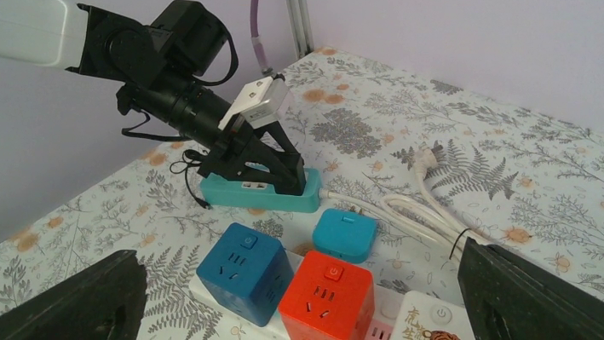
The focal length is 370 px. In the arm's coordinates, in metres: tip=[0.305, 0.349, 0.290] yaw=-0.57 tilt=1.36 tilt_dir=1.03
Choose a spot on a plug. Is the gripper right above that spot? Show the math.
Plug: at (326, 309)
Where the gripper would land: below the picture
Offset right in the picture: about -0.015 m
Offset up in the picture: about 0.084 m
Picture right, in the arm's axes = (cos(yaw), sin(yaw)) = (cos(-0.57), sin(-0.57)) = (0.842, -0.540)
Picture up, in the arm's axes = (-sin(yaw), cos(yaw)) = (0.540, 0.842)
Move = offset right * picture right + offset up * picture up = -0.015 * (0.842, -0.540) + 0.084 * (0.540, 0.842) = (0.033, 0.079) m
New position = tip + move = (0.305, 0.349) + (0.033, 0.079) = (0.338, 0.428) m
Distance to move = sqrt(0.033^2 + 0.079^2) = 0.086 m
Lined up (within 0.02 m)? 0.086 >= 0.02, so no
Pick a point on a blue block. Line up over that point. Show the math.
Blue block: at (244, 272)
Where the gripper would land: below the picture
Offset right in the picture: about -0.084 m
Offset up in the picture: about 0.120 m
Picture right, in the arm's axes = (cos(yaw), sin(yaw)) = (cos(-0.57), sin(-0.57)) = (0.842, -0.540)
Picture up, in the arm's axes = (-sin(yaw), cos(yaw)) = (0.540, 0.842)
Move = offset right * picture right + offset up * picture up = -0.084 * (0.842, -0.540) + 0.120 * (0.540, 0.842) = (-0.006, 0.146) m
New position = tip + move = (0.305, 0.349) + (-0.006, 0.146) = (0.299, 0.495) m
Distance to move = sqrt((-0.006)^2 + 0.146^2) = 0.146 m
Lined up to begin with (within 0.02 m)? 0.146 >= 0.02, so no
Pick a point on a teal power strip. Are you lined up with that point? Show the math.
Teal power strip: at (241, 194)
Where the gripper would land: below the picture
Offset right in the picture: about -0.126 m
Offset up in the picture: about 0.270 m
Picture right, in the arm's axes = (cos(yaw), sin(yaw)) = (cos(-0.57), sin(-0.57)) = (0.842, -0.540)
Picture up, in the arm's axes = (-sin(yaw), cos(yaw)) = (0.540, 0.842)
Move = offset right * picture right + offset up * picture up = -0.126 * (0.842, -0.540) + 0.270 * (0.540, 0.842) = (0.040, 0.295) m
New position = tip + move = (0.305, 0.349) + (0.040, 0.295) = (0.345, 0.644) m
Distance to move = sqrt(0.040^2 + 0.295^2) = 0.298 m
Lined up (within 0.02 m)? 0.298 >= 0.02, so no
